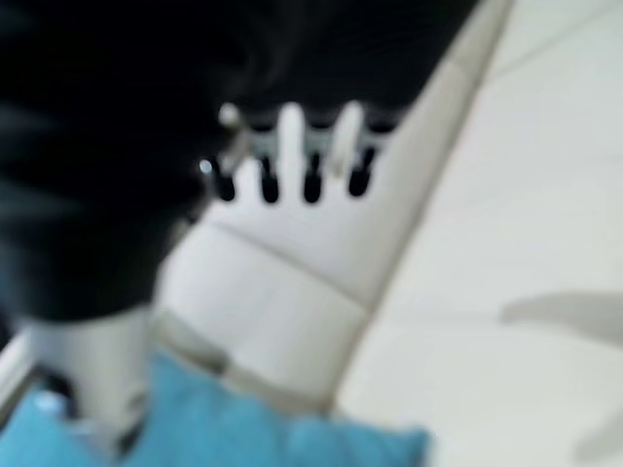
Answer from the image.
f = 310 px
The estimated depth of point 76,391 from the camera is 8.0cm.
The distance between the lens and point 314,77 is 7.1cm.
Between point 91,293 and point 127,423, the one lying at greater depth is point 127,423.
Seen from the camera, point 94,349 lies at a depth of 7.3cm.
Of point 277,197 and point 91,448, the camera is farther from point 277,197.
